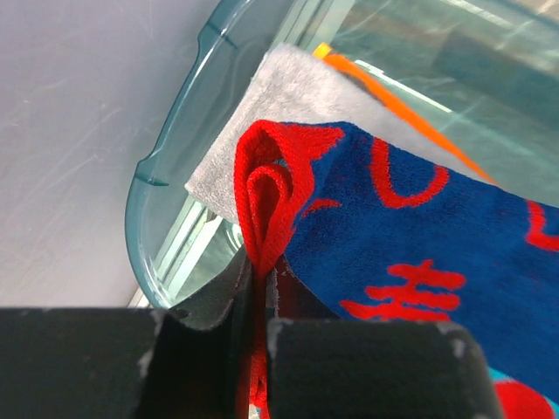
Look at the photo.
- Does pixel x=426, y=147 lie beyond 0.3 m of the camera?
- no
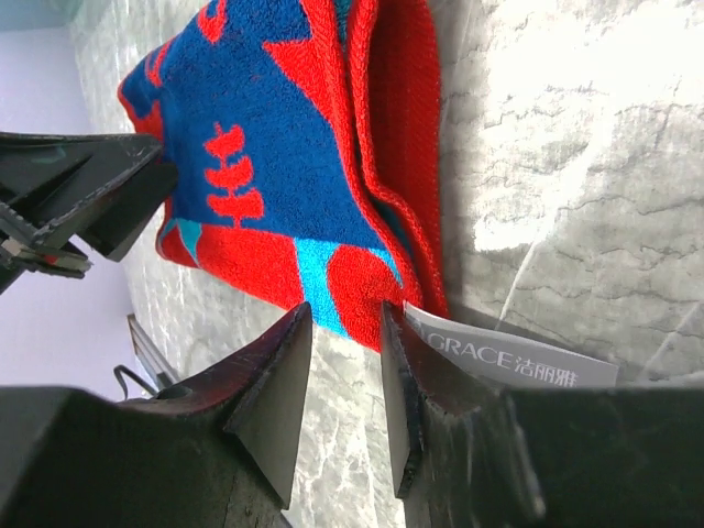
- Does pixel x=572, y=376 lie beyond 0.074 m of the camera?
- yes
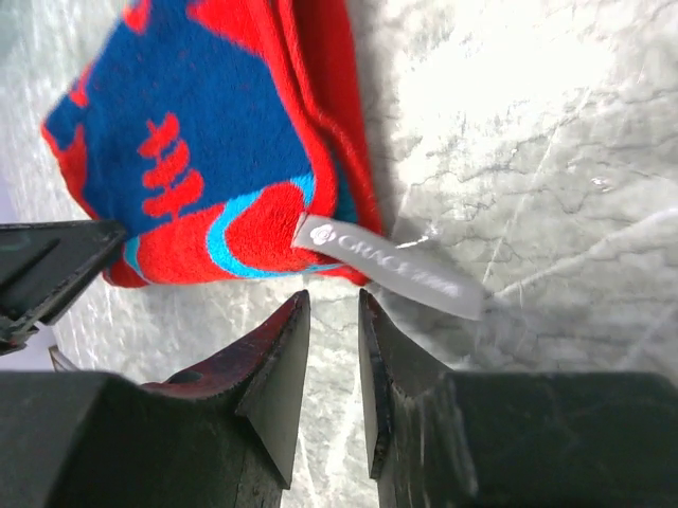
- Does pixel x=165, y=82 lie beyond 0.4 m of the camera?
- no
